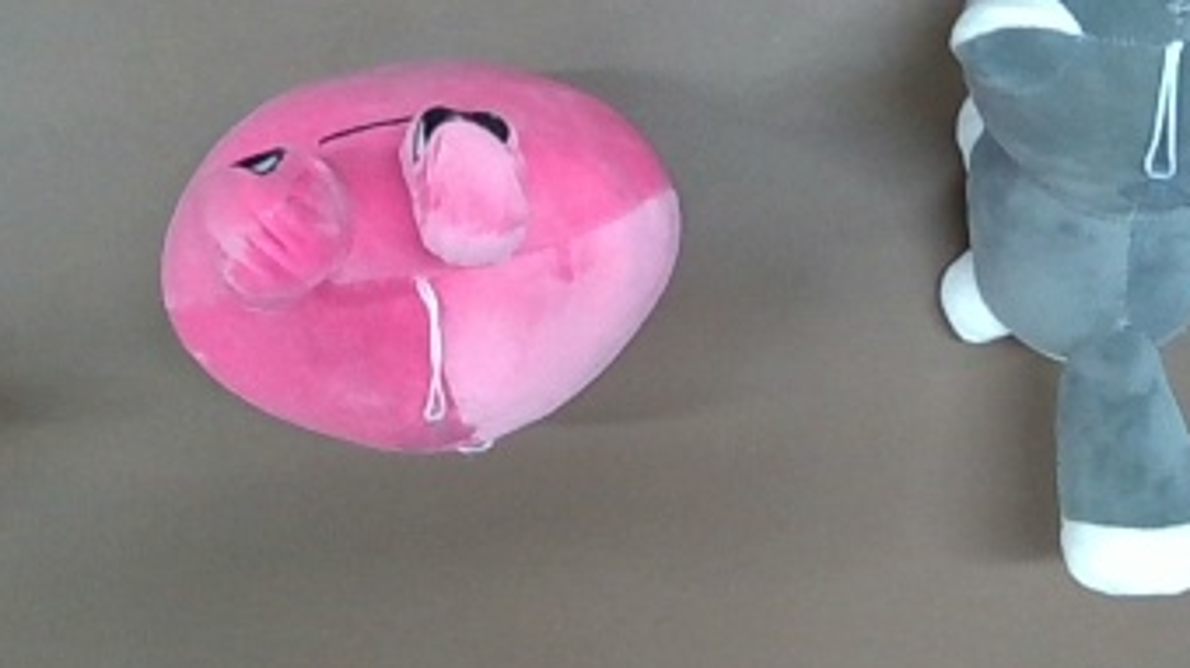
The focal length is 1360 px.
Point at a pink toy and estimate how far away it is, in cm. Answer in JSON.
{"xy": [411, 253], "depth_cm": 43.9}
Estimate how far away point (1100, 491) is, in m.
0.500
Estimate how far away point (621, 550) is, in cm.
60.8
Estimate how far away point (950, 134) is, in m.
0.594
